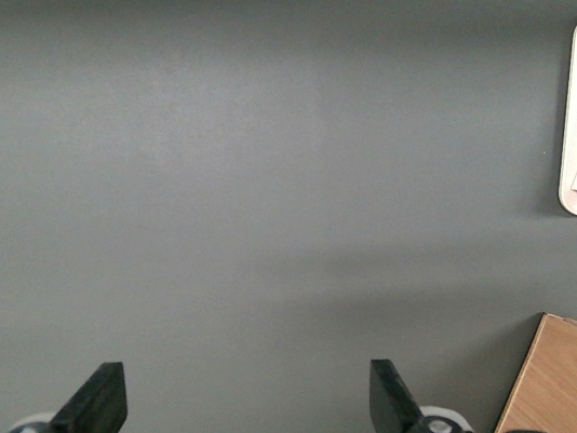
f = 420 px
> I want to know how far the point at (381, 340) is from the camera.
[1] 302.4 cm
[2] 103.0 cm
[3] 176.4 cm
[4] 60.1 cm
4
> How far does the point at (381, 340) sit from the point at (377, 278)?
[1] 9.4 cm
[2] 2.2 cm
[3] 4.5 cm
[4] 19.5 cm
1
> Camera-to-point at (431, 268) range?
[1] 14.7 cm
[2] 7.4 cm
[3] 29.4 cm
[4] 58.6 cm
4
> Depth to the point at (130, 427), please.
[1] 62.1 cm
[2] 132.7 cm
1
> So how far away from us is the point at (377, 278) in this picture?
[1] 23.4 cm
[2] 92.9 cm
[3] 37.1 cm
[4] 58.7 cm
4
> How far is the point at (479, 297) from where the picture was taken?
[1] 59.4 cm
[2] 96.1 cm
1
